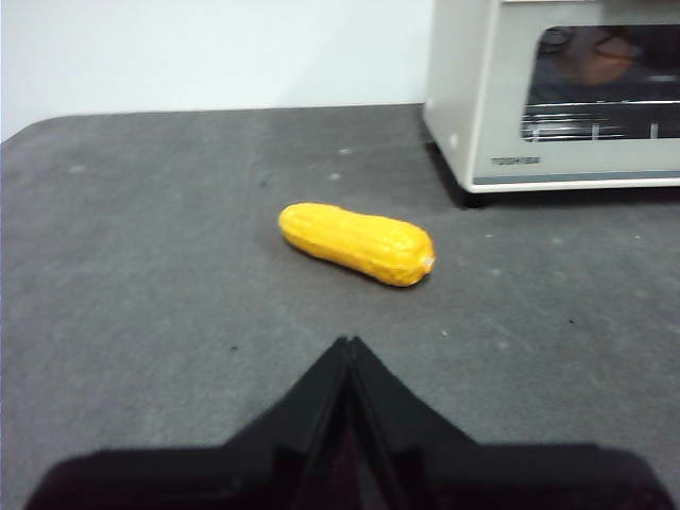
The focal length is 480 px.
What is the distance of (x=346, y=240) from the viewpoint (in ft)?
1.144

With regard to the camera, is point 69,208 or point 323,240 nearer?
point 323,240

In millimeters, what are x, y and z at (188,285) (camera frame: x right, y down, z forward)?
(-118, 22, 358)

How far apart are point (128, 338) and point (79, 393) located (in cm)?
4.6

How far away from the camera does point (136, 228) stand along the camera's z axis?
429 millimetres

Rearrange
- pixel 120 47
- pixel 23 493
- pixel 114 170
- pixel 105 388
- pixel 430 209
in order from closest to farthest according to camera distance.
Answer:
pixel 23 493 < pixel 105 388 < pixel 430 209 < pixel 114 170 < pixel 120 47

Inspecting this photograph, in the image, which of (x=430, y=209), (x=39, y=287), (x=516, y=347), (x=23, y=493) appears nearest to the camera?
(x=23, y=493)

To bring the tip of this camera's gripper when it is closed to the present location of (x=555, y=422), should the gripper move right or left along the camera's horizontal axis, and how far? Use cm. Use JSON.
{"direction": "right", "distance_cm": 10.6}

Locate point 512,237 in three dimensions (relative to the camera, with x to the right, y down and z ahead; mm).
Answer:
(138, -15, 406)

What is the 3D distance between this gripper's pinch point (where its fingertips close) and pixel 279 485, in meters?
0.066

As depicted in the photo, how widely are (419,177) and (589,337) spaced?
0.263m

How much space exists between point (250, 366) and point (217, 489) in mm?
244

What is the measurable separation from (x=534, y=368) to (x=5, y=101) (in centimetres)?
76.8

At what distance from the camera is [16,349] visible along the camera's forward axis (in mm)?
303

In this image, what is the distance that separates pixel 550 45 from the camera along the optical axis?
36.0 cm

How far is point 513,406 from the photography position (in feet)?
0.850

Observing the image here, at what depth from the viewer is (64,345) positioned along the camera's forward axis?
30.5 cm

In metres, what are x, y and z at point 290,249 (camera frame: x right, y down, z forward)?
(-0.047, -0.005, 0.398)

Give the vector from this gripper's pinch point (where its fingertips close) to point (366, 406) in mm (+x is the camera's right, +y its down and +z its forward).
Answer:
(2, -1, -31)

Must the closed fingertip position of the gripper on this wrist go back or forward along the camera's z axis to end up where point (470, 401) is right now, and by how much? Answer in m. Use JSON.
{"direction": "forward", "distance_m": 0.139}

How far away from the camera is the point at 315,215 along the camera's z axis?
373 mm

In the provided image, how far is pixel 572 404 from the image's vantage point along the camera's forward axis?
0.259 metres

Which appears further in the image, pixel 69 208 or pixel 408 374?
pixel 69 208

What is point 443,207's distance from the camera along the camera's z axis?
455 millimetres

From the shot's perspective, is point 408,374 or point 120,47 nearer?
point 408,374

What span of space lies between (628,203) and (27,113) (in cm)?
77.5

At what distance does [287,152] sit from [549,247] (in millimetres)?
327
